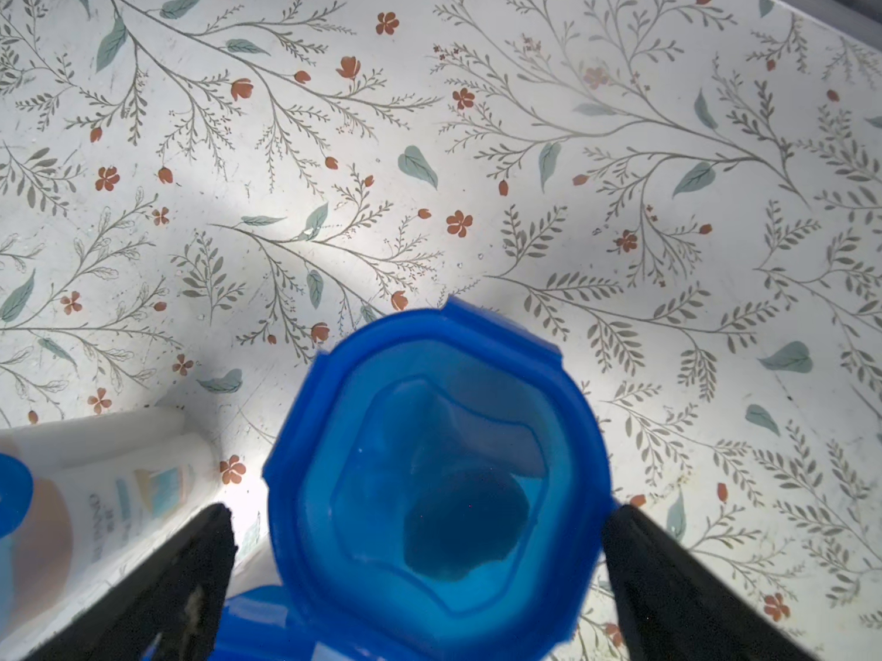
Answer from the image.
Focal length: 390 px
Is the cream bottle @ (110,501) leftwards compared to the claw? Yes.
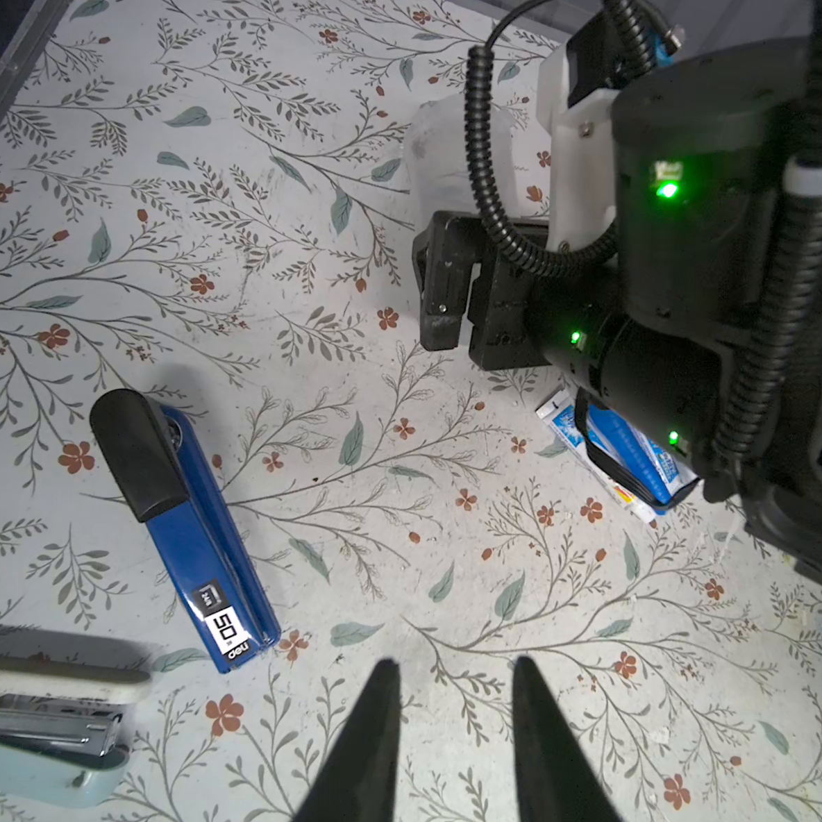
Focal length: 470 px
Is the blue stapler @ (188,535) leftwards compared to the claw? Yes.
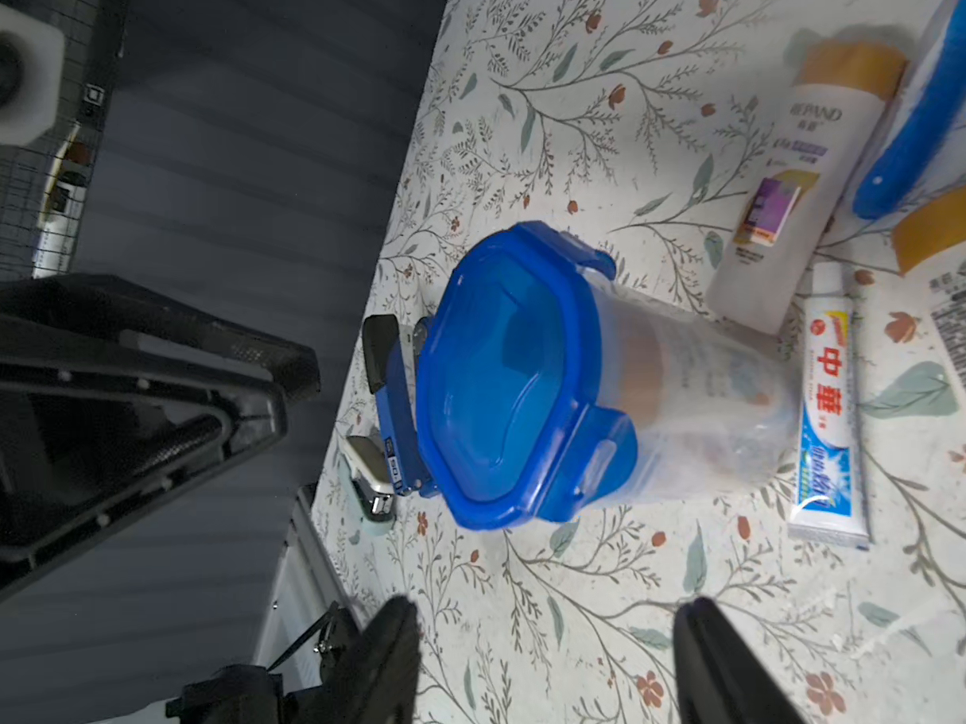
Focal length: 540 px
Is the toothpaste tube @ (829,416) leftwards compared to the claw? No.
